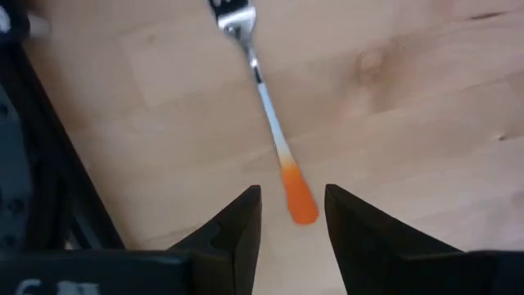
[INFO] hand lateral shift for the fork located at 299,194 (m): right by 0.015
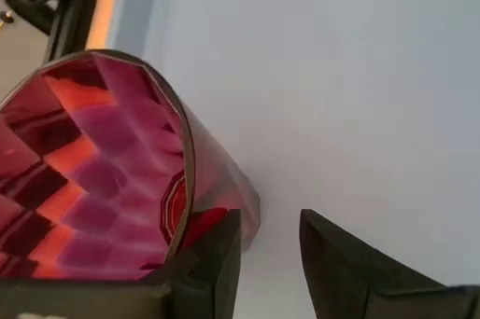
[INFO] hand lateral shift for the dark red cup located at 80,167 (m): left by 0.078
